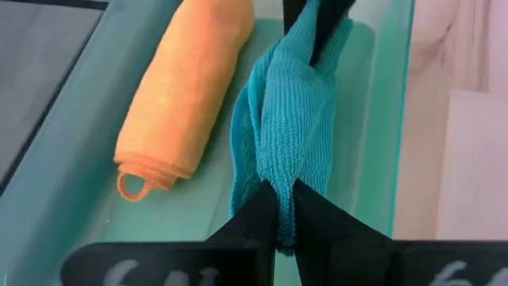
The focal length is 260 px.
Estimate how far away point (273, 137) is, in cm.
10.3
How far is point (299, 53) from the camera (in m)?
0.119
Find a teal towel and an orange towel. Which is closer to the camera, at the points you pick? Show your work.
Teal towel: pixel (284, 106), depth ~ 10.7 cm
Orange towel: pixel (175, 106), depth ~ 15.0 cm
Depths: 10.7 < 15.0
Closer: teal towel
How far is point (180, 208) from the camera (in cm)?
16.1
